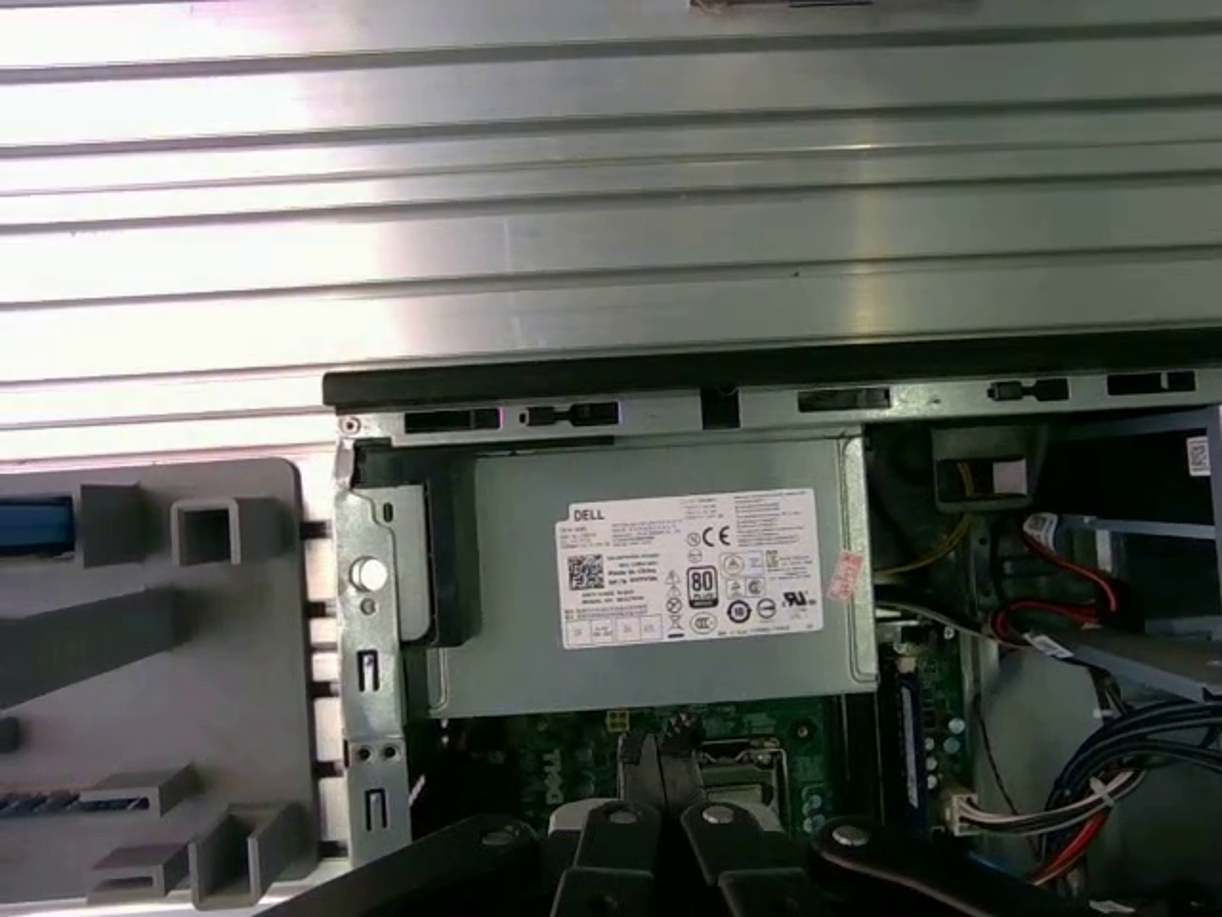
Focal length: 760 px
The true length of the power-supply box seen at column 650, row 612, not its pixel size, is 11.2 centimetres.
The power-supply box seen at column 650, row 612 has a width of 7.5 centimetres.
